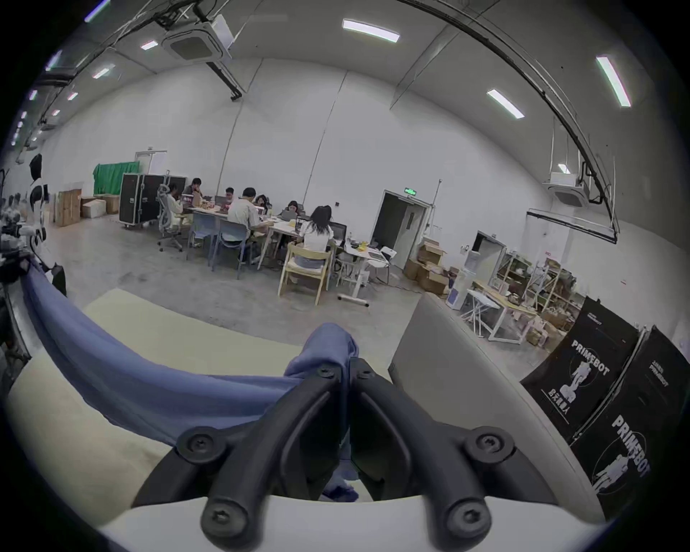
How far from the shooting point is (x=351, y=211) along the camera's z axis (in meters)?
5.41

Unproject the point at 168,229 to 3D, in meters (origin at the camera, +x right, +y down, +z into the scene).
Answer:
(-3.010, -0.808, 2.570)

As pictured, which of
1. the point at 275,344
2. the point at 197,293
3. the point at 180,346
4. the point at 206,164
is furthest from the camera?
the point at 206,164

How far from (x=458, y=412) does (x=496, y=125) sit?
7.60 m

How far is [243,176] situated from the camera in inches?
185.16

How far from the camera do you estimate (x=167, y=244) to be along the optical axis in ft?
9.53

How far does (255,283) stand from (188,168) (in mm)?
4922

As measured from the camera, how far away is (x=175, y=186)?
251.7 centimetres

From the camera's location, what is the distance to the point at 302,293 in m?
2.91

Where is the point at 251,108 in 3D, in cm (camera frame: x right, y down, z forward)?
(-258.6, -465.2, 400.6)

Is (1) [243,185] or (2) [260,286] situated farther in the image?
(1) [243,185]

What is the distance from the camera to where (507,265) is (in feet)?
21.28

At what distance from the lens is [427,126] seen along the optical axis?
4691mm

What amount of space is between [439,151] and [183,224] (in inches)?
264.17

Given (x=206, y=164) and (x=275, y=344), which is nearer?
(x=275, y=344)

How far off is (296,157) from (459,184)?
4959 millimetres

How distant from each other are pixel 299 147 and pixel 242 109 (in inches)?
85.80

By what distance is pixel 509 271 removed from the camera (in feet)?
21.21

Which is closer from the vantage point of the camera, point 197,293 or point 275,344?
point 275,344

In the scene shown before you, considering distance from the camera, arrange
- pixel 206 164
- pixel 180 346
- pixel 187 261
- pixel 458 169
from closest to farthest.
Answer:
pixel 180 346 → pixel 187 261 → pixel 206 164 → pixel 458 169

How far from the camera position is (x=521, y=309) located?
9.818 ft

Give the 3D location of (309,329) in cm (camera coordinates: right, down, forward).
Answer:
(-37.6, 56.8, 214.0)

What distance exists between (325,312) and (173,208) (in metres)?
3.06
